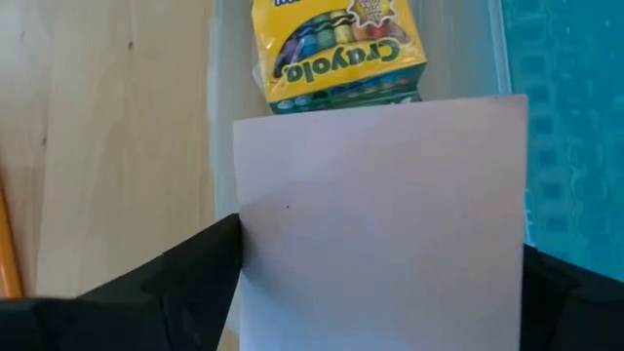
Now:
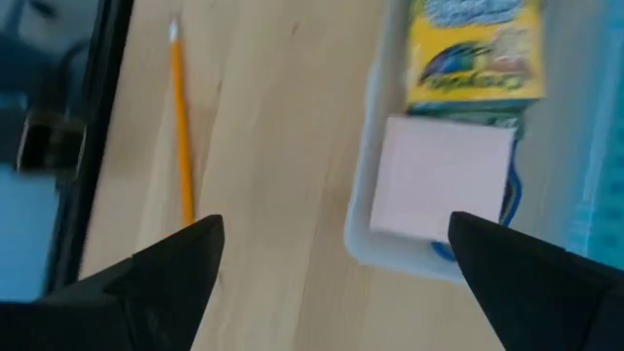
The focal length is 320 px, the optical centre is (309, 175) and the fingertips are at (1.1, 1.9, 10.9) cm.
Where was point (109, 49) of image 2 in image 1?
out of view
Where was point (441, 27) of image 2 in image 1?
[286, 2]
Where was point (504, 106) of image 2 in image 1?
[389, 84]
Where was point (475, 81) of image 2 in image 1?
[341, 59]
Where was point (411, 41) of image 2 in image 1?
[255, 27]
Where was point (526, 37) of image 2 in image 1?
out of view
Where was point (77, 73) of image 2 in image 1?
out of view
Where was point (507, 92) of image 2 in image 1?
[383, 64]
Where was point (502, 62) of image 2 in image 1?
[368, 29]
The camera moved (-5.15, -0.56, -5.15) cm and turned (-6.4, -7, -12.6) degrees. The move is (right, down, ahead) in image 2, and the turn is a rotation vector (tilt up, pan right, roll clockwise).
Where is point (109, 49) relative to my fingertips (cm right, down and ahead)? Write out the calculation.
Same point in image 1: out of view, so can't triangulate
Depth ~ 26.3 cm
Right of the camera ~ -16.6 cm
Down from the camera ~ -10.5 cm
Offset = (right, down, depth) - fingertips = (-16.6, -10.5, 26.3) - (1.1, 1.9, 10.9) = (-17.7, -12.4, 15.4) cm
Between the fingers? no
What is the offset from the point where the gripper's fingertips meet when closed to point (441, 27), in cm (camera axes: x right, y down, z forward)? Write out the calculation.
Same point in image 1: (286, 2)
Lens distortion: small
Without the rotation = (286, 2) rotated by (6.4, 7, 12.6) degrees = (370, -45)
Parallax in y = -45 - 27 = -72 px
Pixels from centre = -45 - 175 = -220 px
Depth = (focal length * move down - pixels from centre * move ahead) / parallax = (320 * (-0.56) - (-220) * (-5.15)) / (-72) = (-179.2 - 1133) / (-72) = -1312.2 / (-72) = 18.2 cm
Right of the camera = (x - centre x) * depth / focal length = (441 - 309) * 18.2 / 320 = 7.5 cm
Down from the camera = (y - centre y) * depth / focal length = (27 - 175) * 18.2 / 320 = -8.4 cm
Offset = (right, down, depth) - fingertips = (7.5, -8.4, 18.2) - (1.1, 1.9, 10.9) = (6.4, -10.3, 7.3) cm
Between the fingers? no
